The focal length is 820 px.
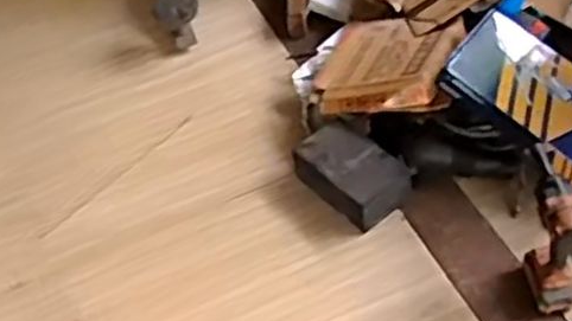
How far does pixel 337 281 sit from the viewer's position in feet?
5.558

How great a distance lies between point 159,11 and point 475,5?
0.816 m

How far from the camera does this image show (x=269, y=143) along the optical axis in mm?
1993

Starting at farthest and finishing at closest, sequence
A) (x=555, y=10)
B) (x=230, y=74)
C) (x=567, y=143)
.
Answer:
(x=230, y=74) → (x=555, y=10) → (x=567, y=143)

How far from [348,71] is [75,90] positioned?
2.369ft

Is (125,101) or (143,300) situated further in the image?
(125,101)

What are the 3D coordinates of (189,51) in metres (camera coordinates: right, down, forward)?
(-0.259, -0.292, 2.215)

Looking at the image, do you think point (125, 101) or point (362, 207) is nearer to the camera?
point (362, 207)

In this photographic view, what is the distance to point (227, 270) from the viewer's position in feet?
5.709

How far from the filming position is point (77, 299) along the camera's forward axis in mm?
1781

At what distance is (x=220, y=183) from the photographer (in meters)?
1.908

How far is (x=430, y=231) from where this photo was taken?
5.860 feet

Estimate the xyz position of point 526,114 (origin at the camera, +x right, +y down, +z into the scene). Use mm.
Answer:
(504, -97, 1742)

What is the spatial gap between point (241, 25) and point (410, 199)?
0.758 metres

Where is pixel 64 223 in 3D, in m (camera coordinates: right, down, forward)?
(-0.518, 0.147, 1.915)

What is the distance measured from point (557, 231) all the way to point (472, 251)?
0.267m

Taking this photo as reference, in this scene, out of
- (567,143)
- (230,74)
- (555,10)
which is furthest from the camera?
(230,74)

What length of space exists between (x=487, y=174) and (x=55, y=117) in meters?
1.085

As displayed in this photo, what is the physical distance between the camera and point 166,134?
199.4 centimetres

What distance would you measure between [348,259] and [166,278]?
1.277 ft

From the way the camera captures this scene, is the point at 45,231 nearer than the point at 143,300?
No

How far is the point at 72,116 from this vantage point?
2076 millimetres

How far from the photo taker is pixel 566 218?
147.8cm
